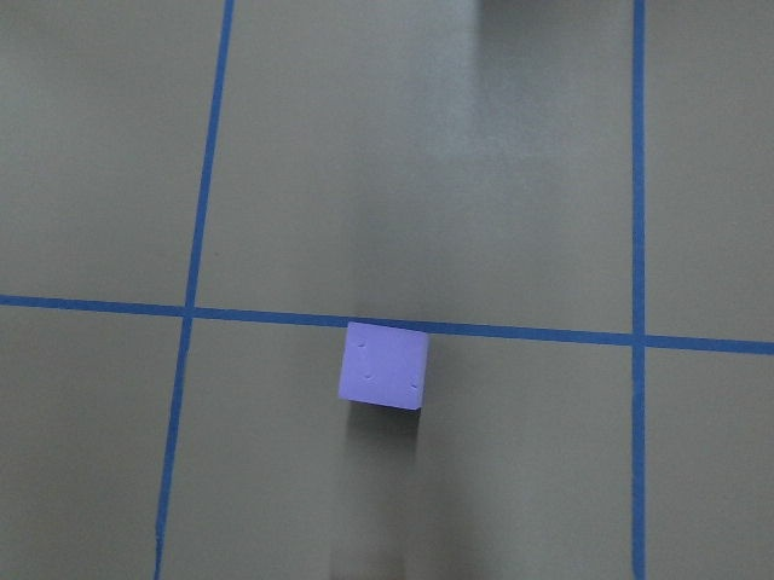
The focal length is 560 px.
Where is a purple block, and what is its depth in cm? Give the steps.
Pixel: (385, 359)
Endpoints: (344, 360), (424, 371)
Size in the image = √((424 - 344)² + (371 - 360)²) = 81 px
Physical size ≈ 6.3 cm
Distance = focal length × physical size / size in the image = 560 × 6.3 / 81 = 43.6 cm
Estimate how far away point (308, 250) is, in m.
0.522
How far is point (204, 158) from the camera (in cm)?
55.2
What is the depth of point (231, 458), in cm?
49.9
